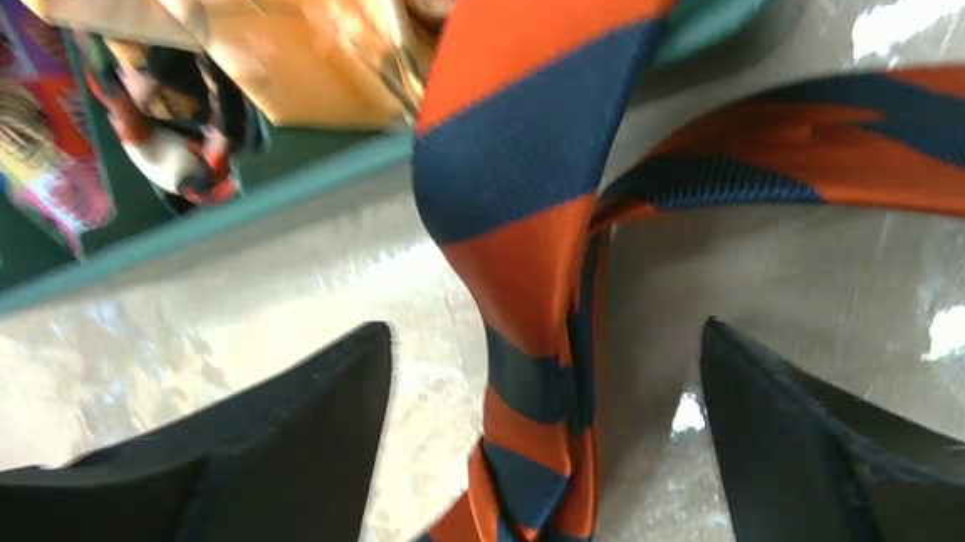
If you had to move the orange-and-navy diagonally striped fabric necktie at x=792, y=141 by hand to line it up with the gripper, which sideways direction in the image would you move it?
left
Would moving the gripper ahead by 7 cm leave its fingertips short of the orange-and-navy diagonally striped fabric necktie at x=792, y=141? True or false?
False.
